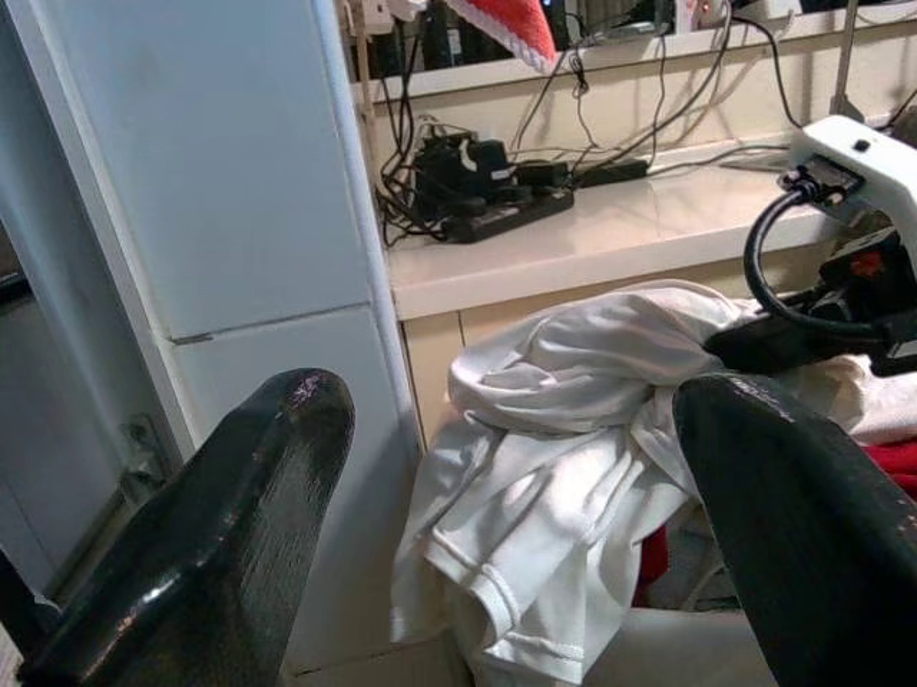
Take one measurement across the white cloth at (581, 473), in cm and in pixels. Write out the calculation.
Real span ≈ 13.8 cm
Edges: (442, 428), (680, 505)
Span in pixels = √((680 - 442)² + (505 - 428)²) = 250 px
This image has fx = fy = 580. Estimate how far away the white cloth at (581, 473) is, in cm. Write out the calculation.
Distance from the camera = focal length × real span / span in pixels = 580 × 13.8 / 250 = 32.0 cm
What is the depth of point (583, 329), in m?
0.33
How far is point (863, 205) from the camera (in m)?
0.24
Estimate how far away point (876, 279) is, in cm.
23.9
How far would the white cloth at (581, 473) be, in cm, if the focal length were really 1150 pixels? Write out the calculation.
Distance from the camera = focal length × real span / span in pixels = 1150 × 13.8 / 250 = 63.5 cm
